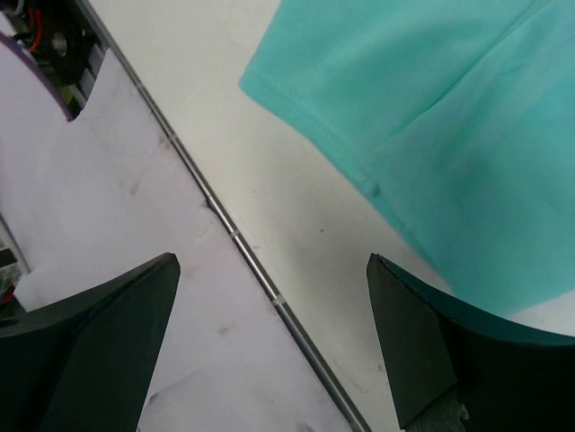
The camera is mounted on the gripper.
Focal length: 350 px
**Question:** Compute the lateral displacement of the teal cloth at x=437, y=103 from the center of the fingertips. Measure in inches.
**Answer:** My estimate is 3.2 inches to the right.

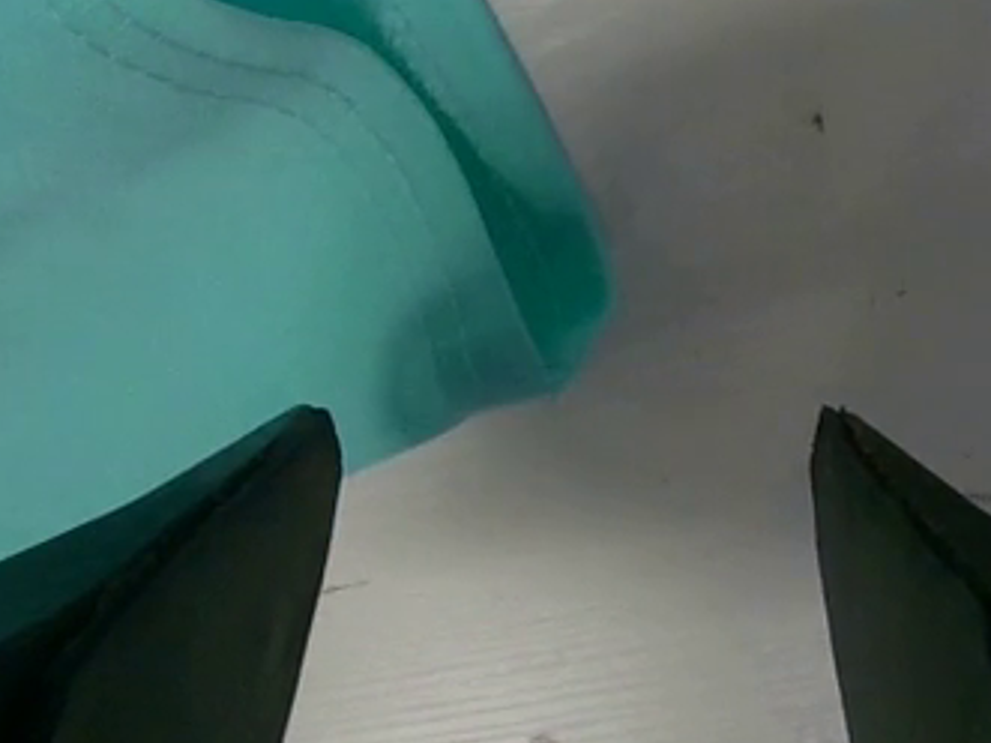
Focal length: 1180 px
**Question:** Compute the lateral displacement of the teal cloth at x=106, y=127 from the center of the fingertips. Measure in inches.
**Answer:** My estimate is 2.5 inches to the left.

